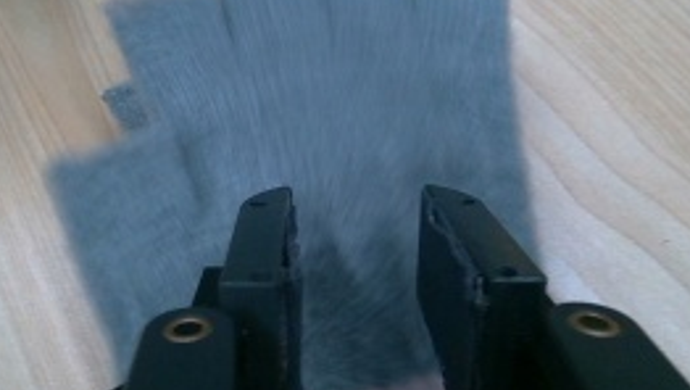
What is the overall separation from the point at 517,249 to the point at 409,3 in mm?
120

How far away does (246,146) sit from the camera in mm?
161

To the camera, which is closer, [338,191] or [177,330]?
[177,330]

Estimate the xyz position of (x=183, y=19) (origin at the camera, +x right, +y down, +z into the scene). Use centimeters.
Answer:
(-5.1, -5.5, 17.6)

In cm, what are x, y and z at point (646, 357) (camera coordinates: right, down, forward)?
(3.3, 1.8, 6.4)

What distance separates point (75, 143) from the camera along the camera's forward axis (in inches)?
6.42

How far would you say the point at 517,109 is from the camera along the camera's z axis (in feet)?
0.554

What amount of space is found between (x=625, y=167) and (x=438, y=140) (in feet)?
0.170

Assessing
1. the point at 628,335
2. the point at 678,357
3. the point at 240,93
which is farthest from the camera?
the point at 240,93

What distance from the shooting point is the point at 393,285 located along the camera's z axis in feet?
0.458

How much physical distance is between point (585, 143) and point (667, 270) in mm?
39

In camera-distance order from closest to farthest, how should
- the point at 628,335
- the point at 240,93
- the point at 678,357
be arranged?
the point at 628,335 < the point at 678,357 < the point at 240,93

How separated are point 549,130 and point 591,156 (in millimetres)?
13

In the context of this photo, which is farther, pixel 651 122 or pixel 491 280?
pixel 651 122

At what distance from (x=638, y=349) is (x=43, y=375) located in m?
0.134

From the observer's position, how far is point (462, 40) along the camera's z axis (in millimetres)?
175

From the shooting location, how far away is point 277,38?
0.568 feet

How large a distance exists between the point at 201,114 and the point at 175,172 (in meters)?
0.019

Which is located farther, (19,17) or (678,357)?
(19,17)

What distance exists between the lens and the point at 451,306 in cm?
8.6

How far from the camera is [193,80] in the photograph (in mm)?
167

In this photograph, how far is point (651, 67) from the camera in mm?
175

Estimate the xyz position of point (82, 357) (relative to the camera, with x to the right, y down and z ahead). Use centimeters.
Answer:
(-6.7, 4.1, 14.1)
